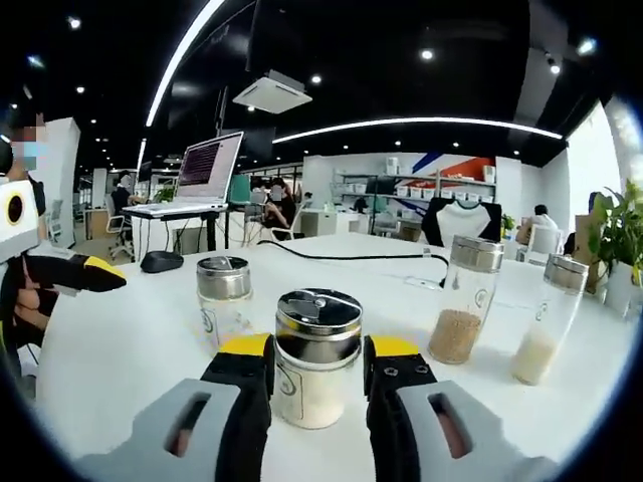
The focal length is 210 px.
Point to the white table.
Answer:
(131, 351)

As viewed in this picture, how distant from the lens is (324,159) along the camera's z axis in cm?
548.0

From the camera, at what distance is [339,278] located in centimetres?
40.2

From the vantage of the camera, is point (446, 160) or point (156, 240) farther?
point (446, 160)

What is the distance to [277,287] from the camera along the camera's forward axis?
33.5cm

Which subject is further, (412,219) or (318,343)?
(412,219)

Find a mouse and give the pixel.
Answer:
[162,261]

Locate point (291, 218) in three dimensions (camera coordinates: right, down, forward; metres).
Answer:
(-0.327, -0.268, 2.484)

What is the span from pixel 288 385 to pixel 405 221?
482.4 centimetres

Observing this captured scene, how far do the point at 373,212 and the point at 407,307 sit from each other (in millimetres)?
3579

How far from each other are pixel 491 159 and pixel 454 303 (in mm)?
5369

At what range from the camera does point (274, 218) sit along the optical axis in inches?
97.35

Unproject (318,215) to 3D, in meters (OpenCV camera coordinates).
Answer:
(-0.011, -0.432, 3.547)

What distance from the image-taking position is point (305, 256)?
541 mm

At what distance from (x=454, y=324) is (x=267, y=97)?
3.450m

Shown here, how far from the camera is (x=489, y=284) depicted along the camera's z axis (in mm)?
136

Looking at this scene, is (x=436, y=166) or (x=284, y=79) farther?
(x=436, y=166)

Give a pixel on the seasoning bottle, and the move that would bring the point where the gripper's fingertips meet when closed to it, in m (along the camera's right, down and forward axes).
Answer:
(316, 387), offset (-0.013, 0.016, -0.042)

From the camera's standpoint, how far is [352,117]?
3943 millimetres

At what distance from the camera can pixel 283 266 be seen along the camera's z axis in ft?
1.491
